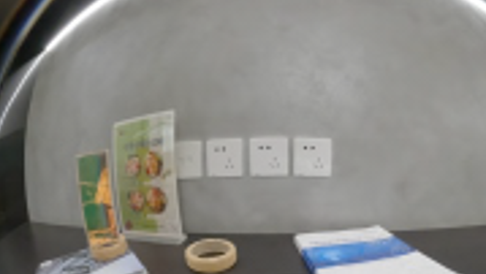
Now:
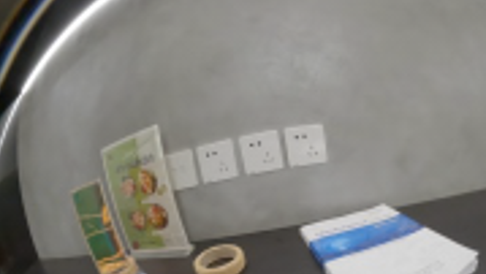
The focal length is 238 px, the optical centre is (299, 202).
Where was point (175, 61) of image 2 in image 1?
[202, 53]
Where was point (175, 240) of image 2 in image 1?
[169, 227]
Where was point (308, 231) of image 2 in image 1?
[302, 240]
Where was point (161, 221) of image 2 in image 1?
[159, 205]
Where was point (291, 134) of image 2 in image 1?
[300, 144]
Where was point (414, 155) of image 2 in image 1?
[414, 183]
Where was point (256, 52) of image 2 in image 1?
[280, 60]
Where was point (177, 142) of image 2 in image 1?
[189, 131]
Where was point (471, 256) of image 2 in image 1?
out of view
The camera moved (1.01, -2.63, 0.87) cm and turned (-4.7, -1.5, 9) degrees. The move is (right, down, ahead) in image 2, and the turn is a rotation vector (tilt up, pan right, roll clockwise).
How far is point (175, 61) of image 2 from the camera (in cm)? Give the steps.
Match in image 1: (202, 53)
Lens distortion: too large to triangulate
Depth ≈ 43.8 cm
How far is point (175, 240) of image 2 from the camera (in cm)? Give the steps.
Match in image 1: (169, 227)
Lens distortion: too large to triangulate
Depth ≈ 51.4 cm
